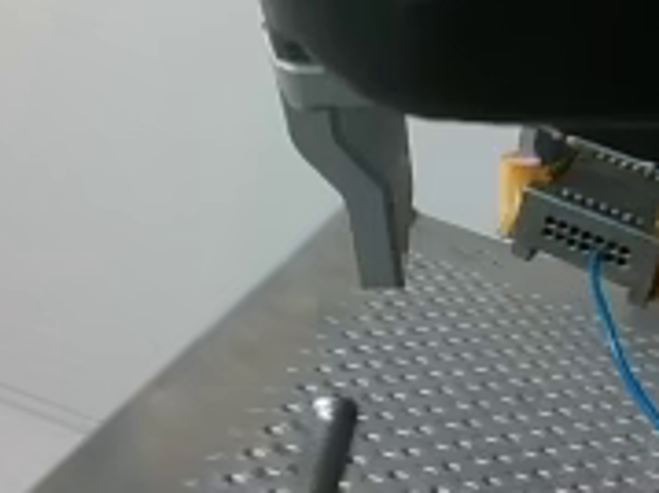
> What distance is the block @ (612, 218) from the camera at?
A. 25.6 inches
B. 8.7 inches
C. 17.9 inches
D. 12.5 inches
D.
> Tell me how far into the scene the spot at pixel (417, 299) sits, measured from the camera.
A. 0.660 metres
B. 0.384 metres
A.
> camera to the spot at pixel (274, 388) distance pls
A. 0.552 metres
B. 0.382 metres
A.
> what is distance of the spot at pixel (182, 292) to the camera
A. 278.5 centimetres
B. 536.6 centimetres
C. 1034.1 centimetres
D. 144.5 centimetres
D.
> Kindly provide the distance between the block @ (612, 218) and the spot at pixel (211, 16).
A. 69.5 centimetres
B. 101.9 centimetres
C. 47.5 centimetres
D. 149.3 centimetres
B.
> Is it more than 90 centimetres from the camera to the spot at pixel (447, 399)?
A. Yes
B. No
B.
